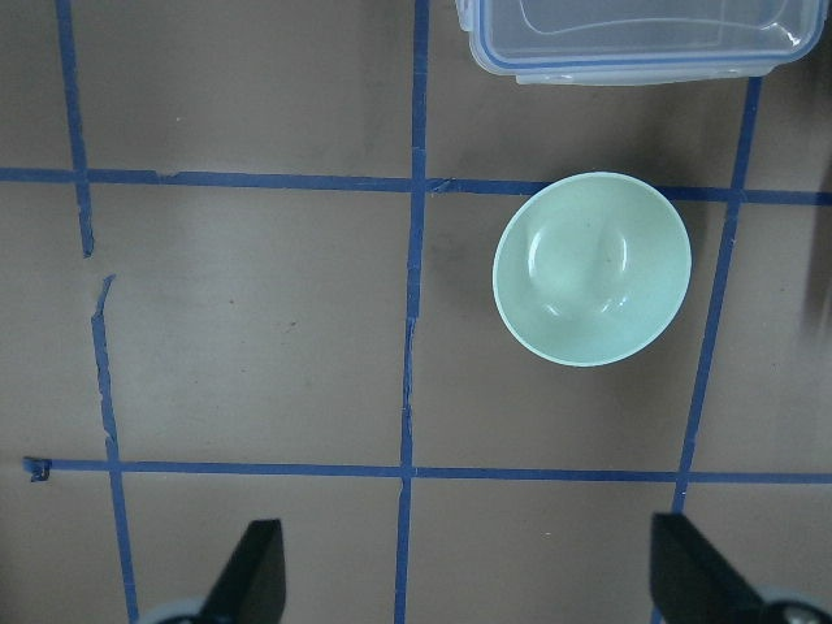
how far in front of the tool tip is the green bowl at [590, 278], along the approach About 31.1 cm
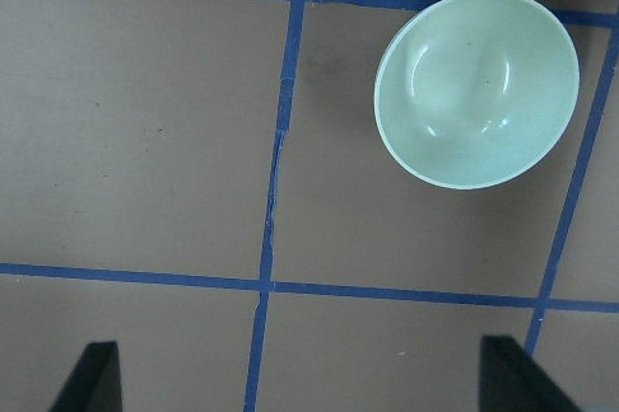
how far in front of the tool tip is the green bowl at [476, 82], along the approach About 28.9 cm
